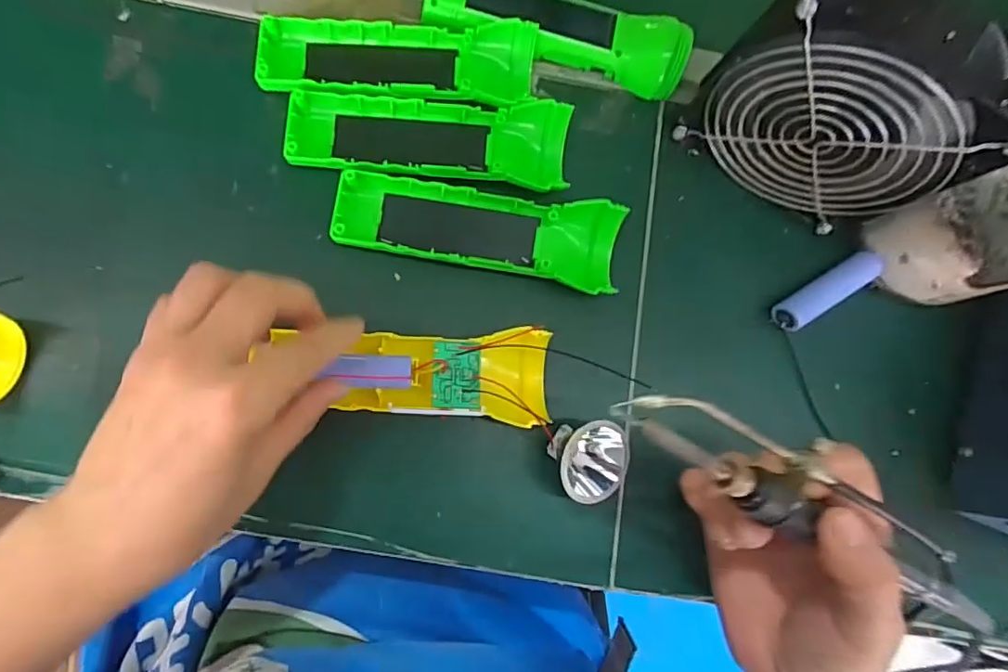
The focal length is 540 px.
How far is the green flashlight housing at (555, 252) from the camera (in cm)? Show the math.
Edge pixels: (335, 196), (614, 247)
True size ≈ 16.0 cm
Size in the image = √((614 − 335)² + (247 − 196)²) = 284 px
Depth = focal length × true size / size in the image = 540 × 16.0 / 284 = 30.4 cm
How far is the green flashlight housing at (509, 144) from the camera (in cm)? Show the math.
Edge pixels: (286, 126), (564, 146)
True size ≈ 16.1 cm
Size in the image = √((564 − 286)² + (146 − 126)²) = 279 px
Depth = focal length × true size / size in the image = 540 × 16.1 / 279 = 31.2 cm
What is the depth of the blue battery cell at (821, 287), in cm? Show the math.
Edge pixels: (775, 325), (880, 257)
True size ≈ 7.4 cm
Size in the image = √((880 − 775)² + (325 − 257)²) = 125 px
Depth = focal length × true size / size in the image = 540 × 7.4 / 125 = 32.0 cm
